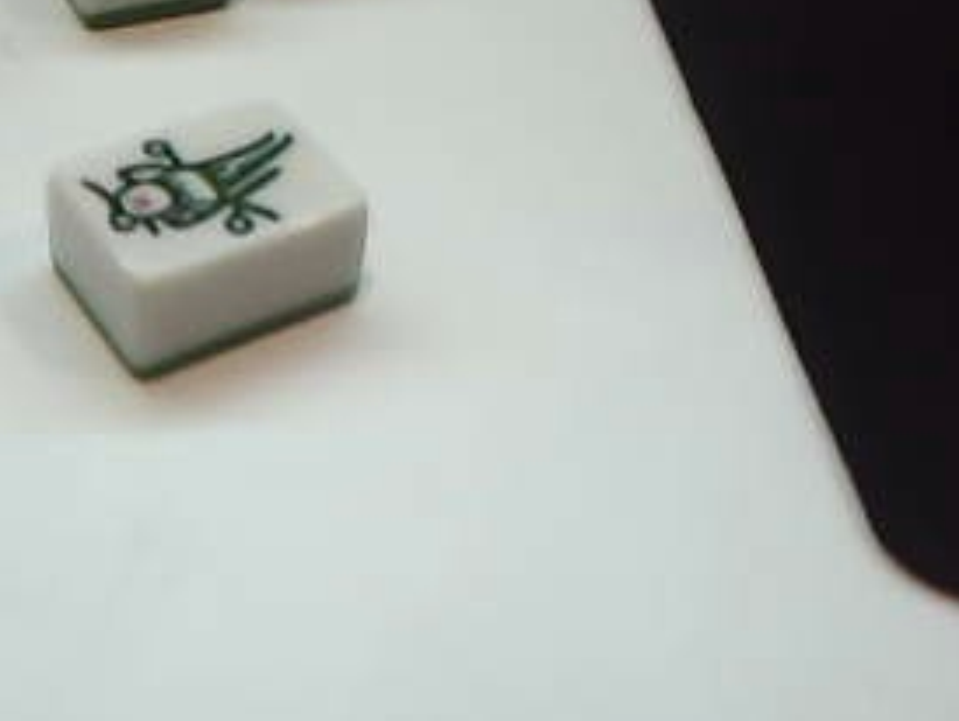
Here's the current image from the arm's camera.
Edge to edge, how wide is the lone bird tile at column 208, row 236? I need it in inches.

About 1.9 in.

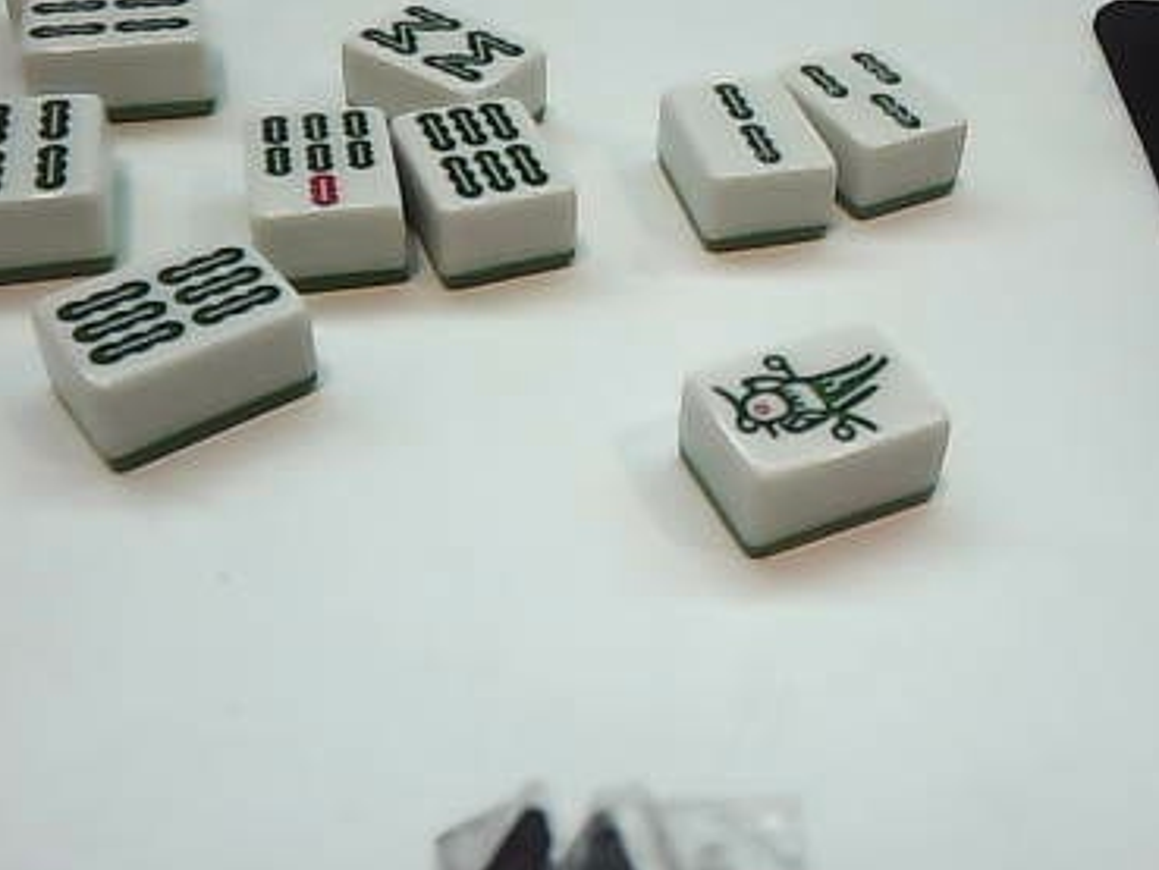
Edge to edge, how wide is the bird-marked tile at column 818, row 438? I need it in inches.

About 1.9 in.

